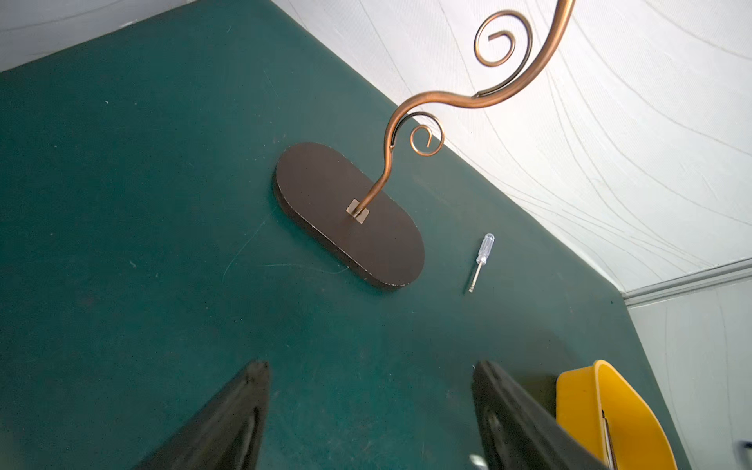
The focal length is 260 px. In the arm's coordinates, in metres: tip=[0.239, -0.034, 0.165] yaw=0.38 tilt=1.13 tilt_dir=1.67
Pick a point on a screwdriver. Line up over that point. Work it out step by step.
Screwdriver: at (484, 252)
Where the gripper would land: (270, 399)
Gap right in the picture ≈ 0.307 m
Gap up in the picture ≈ 0.206 m
Picture right, in the arm's axes = (cos(yaw), sin(yaw)) = (cos(0.38), sin(0.38)) = (0.929, 0.371)
Picture up, in the arm's axes = (-sin(yaw), cos(yaw)) = (-0.371, 0.929)
Move = gap right × picture right + gap up × picture up = 0.307 × (0.929, 0.371) + 0.206 × (-0.371, 0.929) = (0.209, 0.305) m
Goal = tip + move = (0.239, -0.034) + (0.209, 0.305) = (0.448, 0.271) m
Length of the move = √(0.209² + 0.305²) = 0.370 m
Lined up before the move (within 0.02 m)? 0.370 ≥ 0.02, so no
